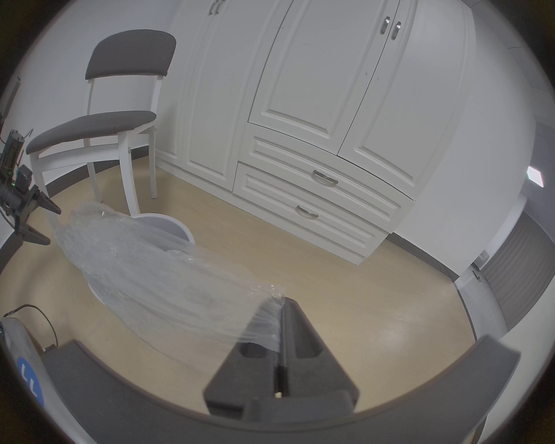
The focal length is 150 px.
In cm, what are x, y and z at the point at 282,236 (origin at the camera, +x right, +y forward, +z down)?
(2.5, 75.9, 7.2)

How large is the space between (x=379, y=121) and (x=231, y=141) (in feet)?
2.042

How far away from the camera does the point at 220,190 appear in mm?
810

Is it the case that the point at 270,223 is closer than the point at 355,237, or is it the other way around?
the point at 355,237

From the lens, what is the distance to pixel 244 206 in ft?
2.669

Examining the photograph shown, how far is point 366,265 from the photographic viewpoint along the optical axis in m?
0.787

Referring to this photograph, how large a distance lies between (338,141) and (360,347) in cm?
76.7

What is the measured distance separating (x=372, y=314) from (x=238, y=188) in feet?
2.897

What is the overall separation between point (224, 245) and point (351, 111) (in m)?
0.714

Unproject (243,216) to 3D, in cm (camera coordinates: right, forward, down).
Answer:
(-18.3, 78.8, -3.0)

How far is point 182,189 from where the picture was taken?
31.25 inches

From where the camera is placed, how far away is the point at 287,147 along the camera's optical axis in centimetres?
56.7

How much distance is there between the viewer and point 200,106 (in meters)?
0.579

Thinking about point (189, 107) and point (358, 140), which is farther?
point (189, 107)

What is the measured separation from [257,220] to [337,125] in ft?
1.895

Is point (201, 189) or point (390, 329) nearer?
point (390, 329)

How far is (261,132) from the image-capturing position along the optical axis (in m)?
0.568

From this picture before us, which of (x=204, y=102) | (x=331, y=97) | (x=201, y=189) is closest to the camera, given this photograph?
(x=331, y=97)

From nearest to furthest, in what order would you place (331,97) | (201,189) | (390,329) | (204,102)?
(331,97)
(390,329)
(204,102)
(201,189)

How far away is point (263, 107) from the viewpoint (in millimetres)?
516

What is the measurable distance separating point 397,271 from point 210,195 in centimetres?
132.3

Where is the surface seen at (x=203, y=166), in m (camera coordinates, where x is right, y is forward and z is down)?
(-0.417, 0.757, -0.309)

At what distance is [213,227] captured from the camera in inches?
25.81
